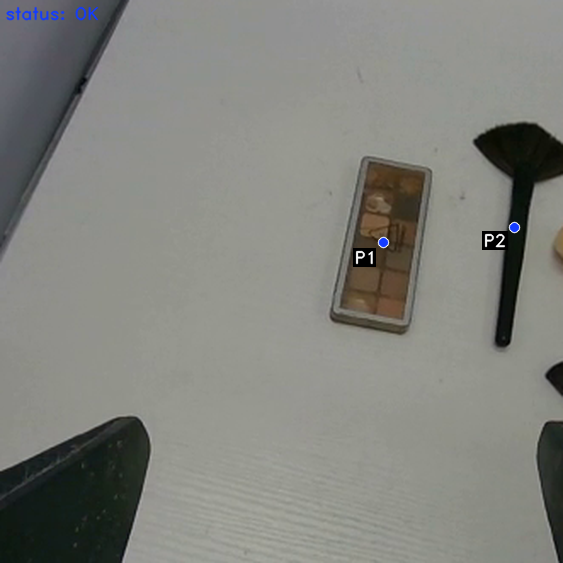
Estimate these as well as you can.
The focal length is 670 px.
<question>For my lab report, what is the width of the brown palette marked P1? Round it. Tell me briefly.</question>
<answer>Close to 2 inches.</answer>
